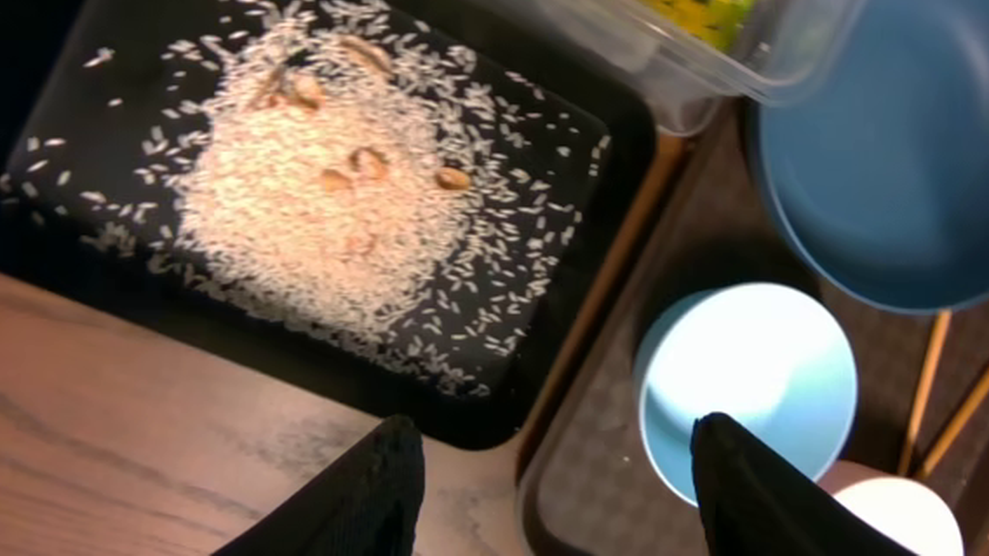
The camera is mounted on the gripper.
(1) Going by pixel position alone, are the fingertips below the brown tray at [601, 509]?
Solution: No.
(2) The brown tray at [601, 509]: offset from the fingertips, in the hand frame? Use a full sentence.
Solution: Travel 2.9 centimetres to the right, 20.9 centimetres down and 15.4 centimetres forward.
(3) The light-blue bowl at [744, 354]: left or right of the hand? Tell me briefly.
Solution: Should be right.
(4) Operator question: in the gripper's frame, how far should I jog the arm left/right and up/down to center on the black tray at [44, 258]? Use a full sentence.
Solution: It's 22.9 centimetres to the left and 4.5 centimetres down in the gripper's frame.
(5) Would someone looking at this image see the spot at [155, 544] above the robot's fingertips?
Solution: No.
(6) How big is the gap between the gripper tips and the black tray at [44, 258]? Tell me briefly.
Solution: 27.9 centimetres from the fingertips.
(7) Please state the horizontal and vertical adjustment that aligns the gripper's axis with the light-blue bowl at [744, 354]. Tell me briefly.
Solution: It's 11.2 centimetres to the right and 13.1 centimetres down.
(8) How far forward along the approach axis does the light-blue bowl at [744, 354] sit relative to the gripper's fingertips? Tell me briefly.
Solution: Around 19.7 centimetres to go.
